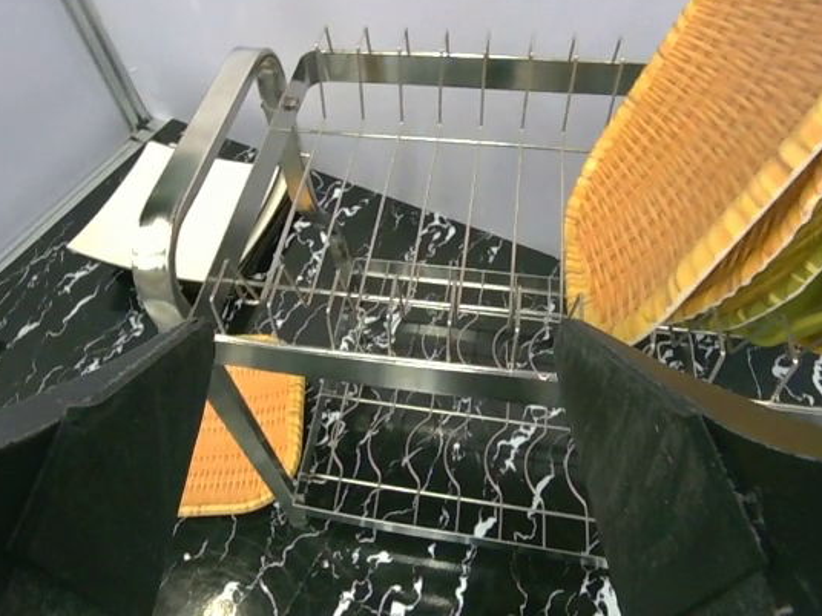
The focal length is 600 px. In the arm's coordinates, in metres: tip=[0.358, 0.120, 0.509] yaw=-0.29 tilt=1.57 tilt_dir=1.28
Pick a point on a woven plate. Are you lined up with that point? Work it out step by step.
Woven plate: pixel (762, 68)
Going straight down, the gripper lands: below the image
Gap right in the image ≈ 0.170 m
Gap up in the image ≈ 0.155 m
Image right, in the arm's axes = (cos(yaw), sin(yaw)) = (cos(-0.29), sin(-0.29)) = (0.958, -0.286)
Image up, in the arm's axes = (-sin(yaw), cos(yaw)) = (0.286, 0.958)
Move = gap right · image right + gap up · image up = 0.170 · (0.958, -0.286) + 0.155 · (0.286, 0.958) = (0.207, 0.100) m
Goal = tip + move = (0.358, 0.120) + (0.207, 0.100) = (0.565, 0.220) m
Length of the move = √(0.207² + 0.100²) = 0.230 m
Lined up (within 0.02 m)? 0.230 ≥ 0.02, so no
